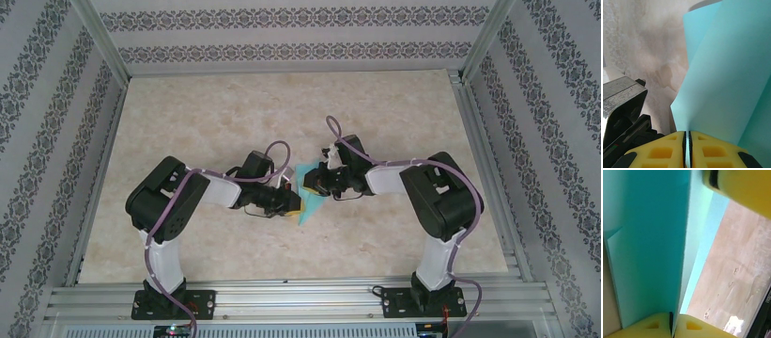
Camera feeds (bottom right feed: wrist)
Q1. How far away from the viewer does point [710, 330] sit, in centimetres? Digits only.
A1. 7.9

Q2. From this vantage point, how far off is the paper at [644, 198], in centimetres? Digits only.
A2. 5.8

Q3. Please tell me whether point [735, 317] or point [705, 299] is farther from the camera.
A3. point [735, 317]

Q4. what depth is point [617, 317] at
I need it in centimetres. Digits only.
A4. 7.5

Q5. What's the z-distance of point [729, 215] from the camera, in centimetres? Digits only.
A5. 13.7

Q6. From point [729, 215], how far is the paper at [644, 198], in centimetres? Digits only.
A6. 8.6

Q7. How far away does point [680, 321] sit from the point where this was shot, in centimetres? Digits only.
A7. 8.5

